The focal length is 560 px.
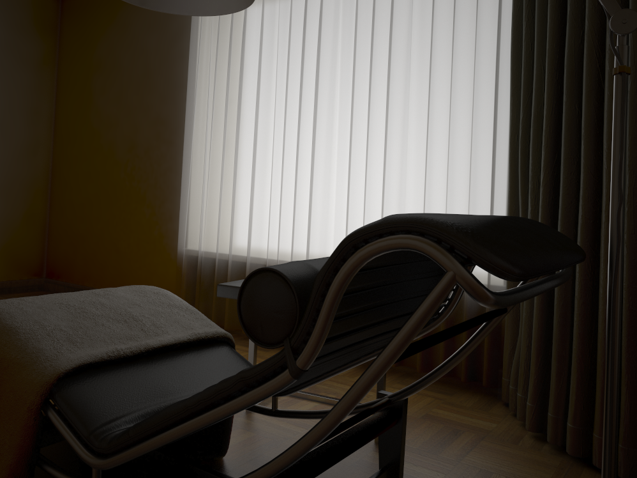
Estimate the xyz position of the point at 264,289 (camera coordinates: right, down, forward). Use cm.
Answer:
(-9, 8, 91)

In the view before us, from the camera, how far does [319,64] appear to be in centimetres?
301

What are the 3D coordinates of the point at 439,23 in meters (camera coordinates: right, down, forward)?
(0.58, -1.03, 2.64)

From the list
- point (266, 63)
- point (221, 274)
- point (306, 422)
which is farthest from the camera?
point (221, 274)

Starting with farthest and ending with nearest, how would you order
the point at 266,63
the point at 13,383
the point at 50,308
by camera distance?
1. the point at 266,63
2. the point at 50,308
3. the point at 13,383

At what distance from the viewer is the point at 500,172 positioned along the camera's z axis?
2483 millimetres

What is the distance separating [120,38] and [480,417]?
359 centimetres

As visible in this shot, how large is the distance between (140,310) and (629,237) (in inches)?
58.3

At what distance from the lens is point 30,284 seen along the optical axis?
4632 millimetres

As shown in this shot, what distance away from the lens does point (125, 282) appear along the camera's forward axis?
4.13 m

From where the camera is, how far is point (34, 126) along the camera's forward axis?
452cm

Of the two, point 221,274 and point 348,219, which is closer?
point 348,219

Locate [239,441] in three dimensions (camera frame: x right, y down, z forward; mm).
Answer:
(-267, 676, 1955)

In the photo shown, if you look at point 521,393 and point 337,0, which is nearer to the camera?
point 521,393

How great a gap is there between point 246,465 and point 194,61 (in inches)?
104

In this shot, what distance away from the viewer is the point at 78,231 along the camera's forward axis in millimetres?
4451

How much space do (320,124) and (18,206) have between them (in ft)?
9.33

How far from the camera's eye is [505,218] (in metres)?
1.01

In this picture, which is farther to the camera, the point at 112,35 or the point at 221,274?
the point at 112,35

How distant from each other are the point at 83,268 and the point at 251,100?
2.09m

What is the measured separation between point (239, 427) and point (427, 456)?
657mm

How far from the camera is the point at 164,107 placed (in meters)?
3.87

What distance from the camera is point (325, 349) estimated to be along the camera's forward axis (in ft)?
3.05
